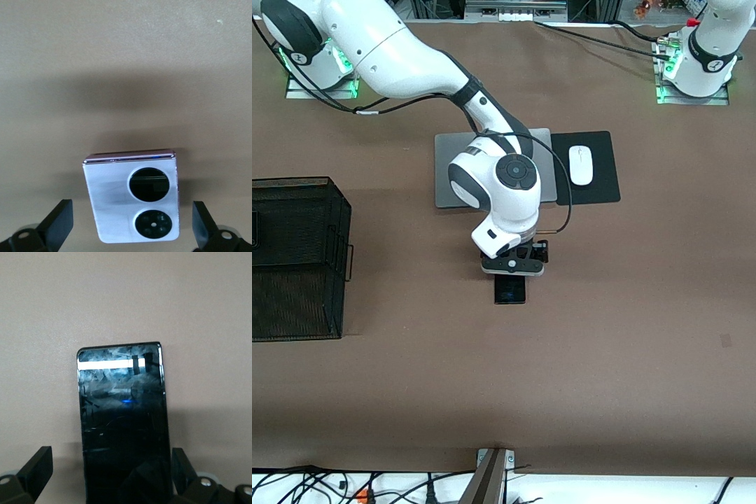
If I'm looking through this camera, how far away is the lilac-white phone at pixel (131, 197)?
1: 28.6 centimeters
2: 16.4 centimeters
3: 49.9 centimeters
2
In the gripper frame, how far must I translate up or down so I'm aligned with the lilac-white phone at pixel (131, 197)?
0.6 centimeters up.
